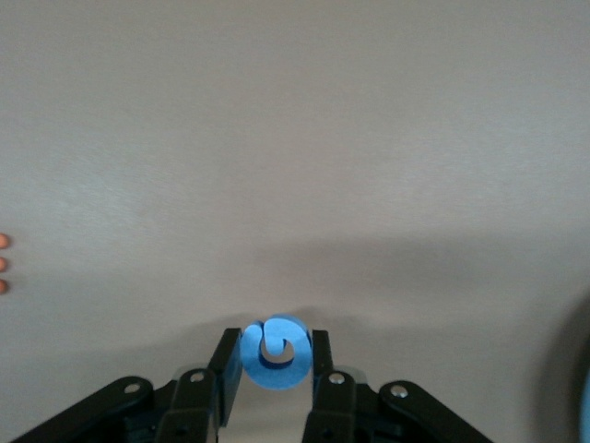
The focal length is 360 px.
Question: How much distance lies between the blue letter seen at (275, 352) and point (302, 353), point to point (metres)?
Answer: About 0.012 m.

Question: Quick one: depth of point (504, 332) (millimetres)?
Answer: That's 204 mm.

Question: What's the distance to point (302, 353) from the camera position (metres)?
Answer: Approximately 0.151 m.

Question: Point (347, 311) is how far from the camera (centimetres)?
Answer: I'd estimate 19.6 cm.

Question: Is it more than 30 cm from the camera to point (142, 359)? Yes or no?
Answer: No.

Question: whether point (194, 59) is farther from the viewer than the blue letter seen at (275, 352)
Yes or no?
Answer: Yes.

